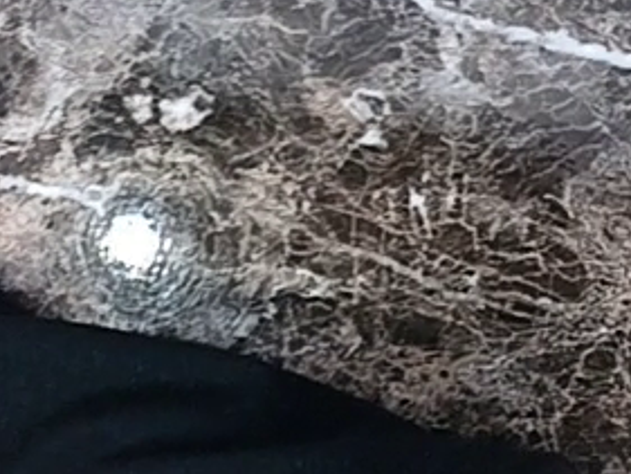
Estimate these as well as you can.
depth of pixel column 7, row 183 ... 23 centimeters
line length pixel column 328, row 169 to pixel column 398, row 234 ... 3 centimeters
lens-to-pixel column 452, row 407 distance ... 19 centimeters
estimated 3D distance, pixel column 360, row 450 to pixel column 7, row 183 ... 14 centimeters
pixel column 344, row 201 z-depth ... 21 centimeters
camera-to-pixel column 398, row 234 distance ... 20 centimeters
pixel column 133, row 241-pixel column 360, row 450 closer to camera ... pixel column 360, row 450
